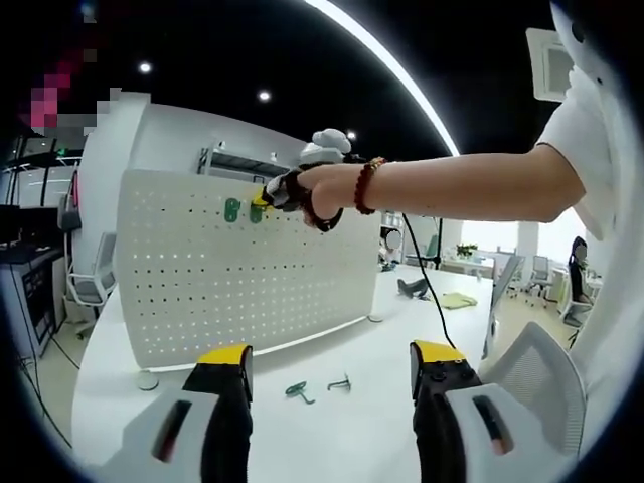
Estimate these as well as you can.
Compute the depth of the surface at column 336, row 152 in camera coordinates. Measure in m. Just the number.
0.290

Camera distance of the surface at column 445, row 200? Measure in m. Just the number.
0.194

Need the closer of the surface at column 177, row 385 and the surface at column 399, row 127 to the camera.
surface at column 177, row 385

